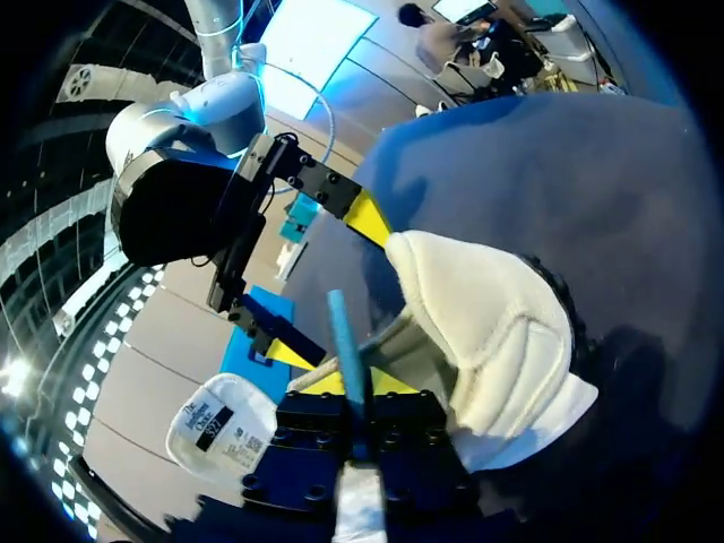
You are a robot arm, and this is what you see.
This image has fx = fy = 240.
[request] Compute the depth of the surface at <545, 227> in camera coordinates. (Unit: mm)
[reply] 141 mm
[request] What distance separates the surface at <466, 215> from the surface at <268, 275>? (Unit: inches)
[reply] 95.2 in
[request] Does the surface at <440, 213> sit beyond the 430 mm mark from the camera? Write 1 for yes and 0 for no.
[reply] 0
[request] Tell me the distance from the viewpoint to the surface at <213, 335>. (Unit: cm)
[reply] 194.0 cm
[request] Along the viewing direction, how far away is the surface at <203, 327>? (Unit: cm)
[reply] 191.0 cm
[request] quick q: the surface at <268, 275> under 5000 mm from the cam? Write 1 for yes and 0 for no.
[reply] 1
